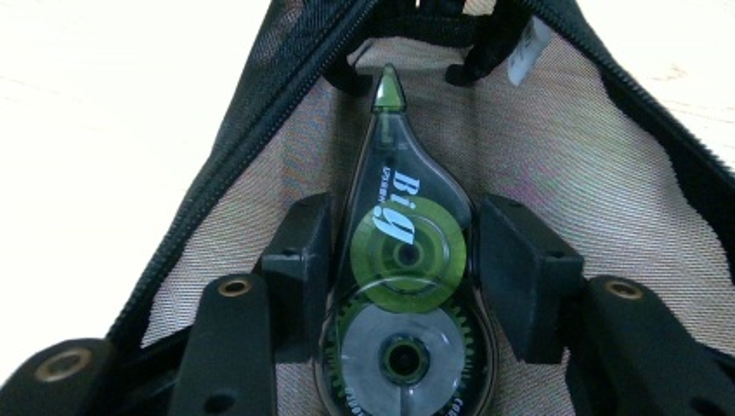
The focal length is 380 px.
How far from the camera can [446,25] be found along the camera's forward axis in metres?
0.099

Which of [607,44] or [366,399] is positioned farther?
[607,44]

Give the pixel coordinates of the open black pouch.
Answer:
(286, 111)

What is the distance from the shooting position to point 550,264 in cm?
7.1

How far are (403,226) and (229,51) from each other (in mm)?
115

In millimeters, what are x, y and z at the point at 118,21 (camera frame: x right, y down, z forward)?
(-108, -81, 162)

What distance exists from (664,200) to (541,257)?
3.89 inches

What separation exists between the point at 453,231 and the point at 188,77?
0.420 feet

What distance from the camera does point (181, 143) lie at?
0.488 feet

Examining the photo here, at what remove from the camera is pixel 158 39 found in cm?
15.9

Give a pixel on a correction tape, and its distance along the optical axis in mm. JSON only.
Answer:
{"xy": [399, 260], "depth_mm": 91}

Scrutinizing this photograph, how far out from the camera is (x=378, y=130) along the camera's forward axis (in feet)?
0.319

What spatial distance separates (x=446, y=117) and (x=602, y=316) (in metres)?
0.099

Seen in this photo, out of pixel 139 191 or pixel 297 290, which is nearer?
pixel 297 290

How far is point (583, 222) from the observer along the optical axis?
0.135 metres

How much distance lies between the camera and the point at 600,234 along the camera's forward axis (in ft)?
0.439

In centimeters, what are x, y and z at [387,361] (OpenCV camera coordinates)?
(0.5, 3.6, 8.7)

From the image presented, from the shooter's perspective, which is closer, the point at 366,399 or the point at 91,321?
the point at 366,399

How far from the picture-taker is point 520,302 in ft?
0.255
